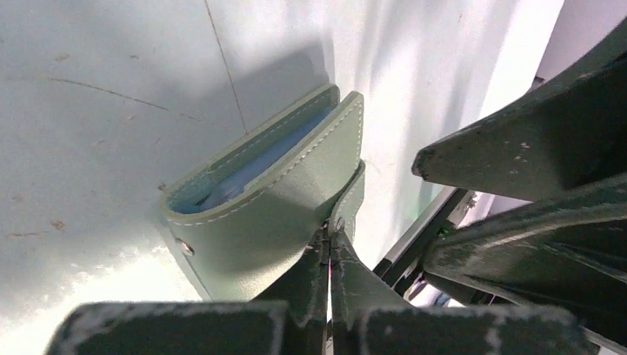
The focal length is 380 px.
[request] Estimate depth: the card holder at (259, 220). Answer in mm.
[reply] ~119 mm
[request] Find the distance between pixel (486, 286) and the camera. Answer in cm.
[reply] ~11.6 cm
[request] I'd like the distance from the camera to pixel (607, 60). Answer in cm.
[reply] ~13.5 cm
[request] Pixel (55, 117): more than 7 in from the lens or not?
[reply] Nope
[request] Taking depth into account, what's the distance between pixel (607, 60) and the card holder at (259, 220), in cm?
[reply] ~14.1 cm
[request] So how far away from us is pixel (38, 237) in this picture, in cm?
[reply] ~8.5 cm
